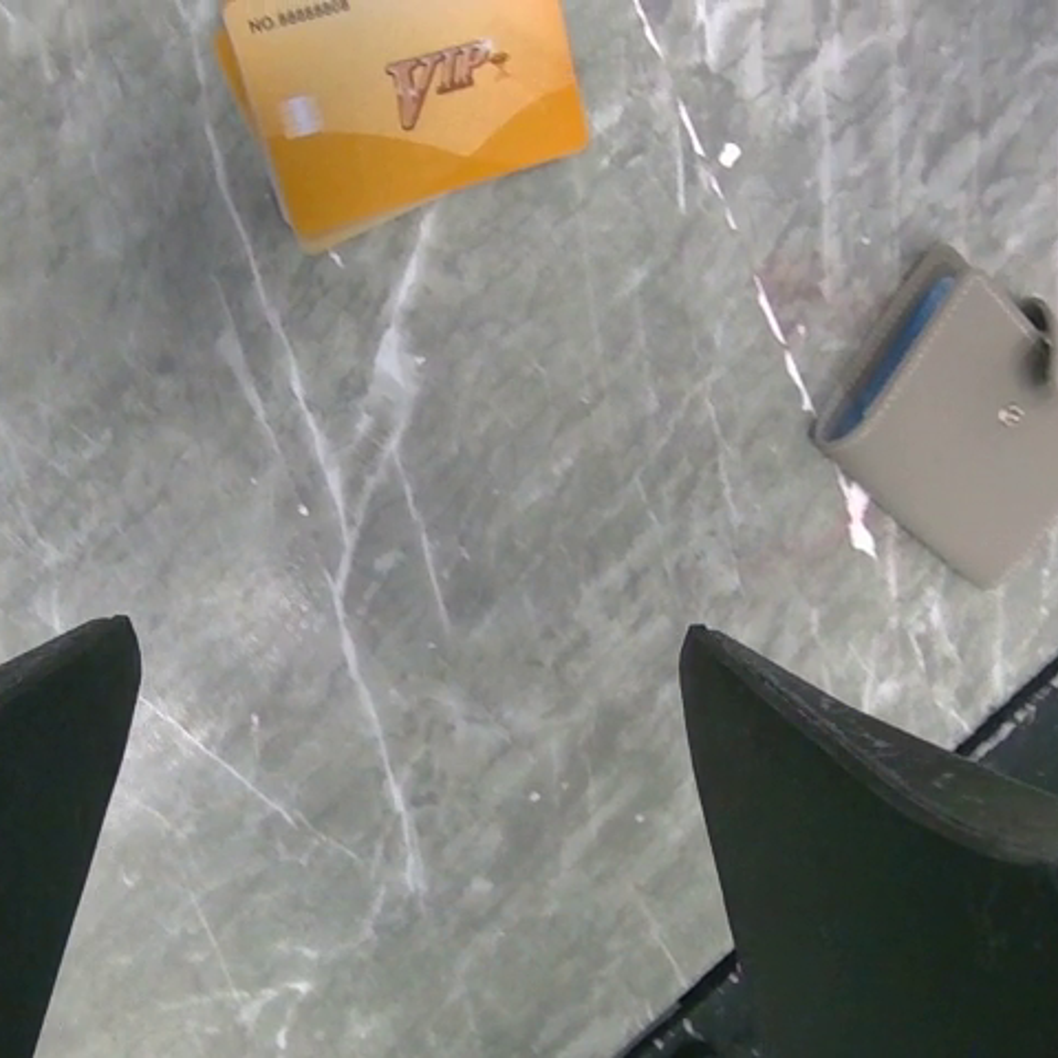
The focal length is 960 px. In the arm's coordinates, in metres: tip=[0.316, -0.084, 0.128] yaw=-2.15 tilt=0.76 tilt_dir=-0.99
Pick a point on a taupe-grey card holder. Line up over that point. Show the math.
Taupe-grey card holder: at (964, 430)
Where the gripper would land: (269, 515)
Offset right in the picture ≈ 0.233 m
Offset up in the picture ≈ 0.018 m
Picture right, in the arm's axes = (cos(yaw), sin(yaw)) = (cos(-2.15), sin(-2.15)) = (-0.547, -0.837)
Picture up, in the arm's axes = (-sin(yaw), cos(yaw)) = (0.837, -0.547)
Move = offset right × picture right + offset up × picture up = 0.233 × (-0.547, -0.837) + 0.018 × (0.837, -0.547) = (-0.112, -0.205) m
Target = tip + move = (0.316, -0.084) + (-0.112, -0.205) = (0.204, -0.289) m
Distance to move = √((-0.112)² + (-0.205)²) = 0.234 m
Lined up before moving (within 0.02 m)? 0.234 ≥ 0.02, so no
